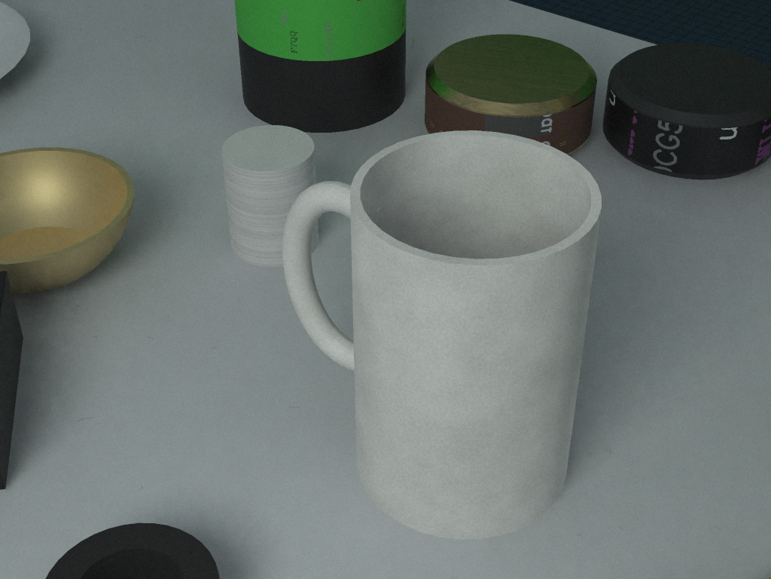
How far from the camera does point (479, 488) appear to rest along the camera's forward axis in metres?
0.359

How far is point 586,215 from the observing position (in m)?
0.341

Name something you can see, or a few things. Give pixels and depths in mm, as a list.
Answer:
- cylinder (265, 188): 470 mm

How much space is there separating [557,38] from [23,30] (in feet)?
1.009

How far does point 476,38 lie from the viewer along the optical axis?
0.596 metres

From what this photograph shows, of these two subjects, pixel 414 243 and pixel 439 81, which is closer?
pixel 414 243

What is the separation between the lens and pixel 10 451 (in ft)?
1.330

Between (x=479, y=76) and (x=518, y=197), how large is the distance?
20.3 cm

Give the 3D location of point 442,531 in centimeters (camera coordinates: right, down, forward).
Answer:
(1.8, 7.9, 37.2)

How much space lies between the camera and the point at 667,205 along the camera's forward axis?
532 millimetres

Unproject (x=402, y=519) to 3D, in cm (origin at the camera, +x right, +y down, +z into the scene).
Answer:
(0.6, 7.6, 37.7)

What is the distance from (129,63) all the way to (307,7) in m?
0.151

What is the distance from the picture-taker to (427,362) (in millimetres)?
331

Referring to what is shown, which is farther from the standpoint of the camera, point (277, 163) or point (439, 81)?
point (439, 81)

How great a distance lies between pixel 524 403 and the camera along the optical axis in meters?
0.341

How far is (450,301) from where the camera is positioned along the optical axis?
12.42 inches

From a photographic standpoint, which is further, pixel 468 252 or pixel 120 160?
pixel 120 160

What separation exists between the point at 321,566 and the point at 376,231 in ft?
0.376
